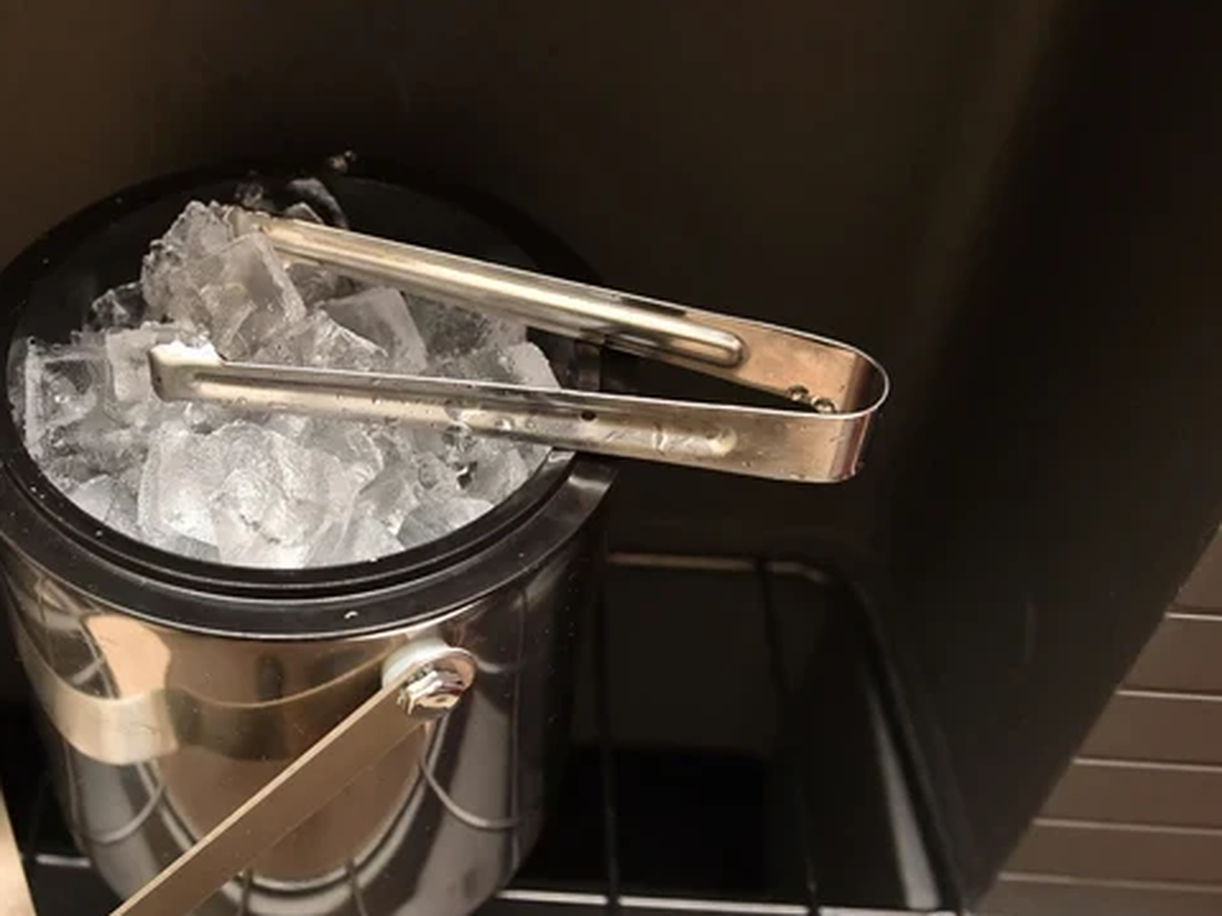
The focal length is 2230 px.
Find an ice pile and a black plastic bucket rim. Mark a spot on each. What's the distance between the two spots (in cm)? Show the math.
Ice pile: at (266, 452), depth ≈ 51.5 cm
Black plastic bucket rim: at (213, 583), depth ≈ 48.1 cm
Difference across the image ≈ 2.9 cm
Depth difference = 51.5 - 48.1 = 3.4 cm
Distance = √(difference across the image² + depth difference²) = √(2.9² + 3.4²) = 4.5 cm
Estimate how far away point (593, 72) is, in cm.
59.7
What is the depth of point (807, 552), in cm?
72.5
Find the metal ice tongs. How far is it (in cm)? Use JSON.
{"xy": [570, 414], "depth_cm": 48.8}
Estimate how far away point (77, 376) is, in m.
0.538
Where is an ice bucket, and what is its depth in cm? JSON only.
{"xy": [251, 674], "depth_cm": 48.5}
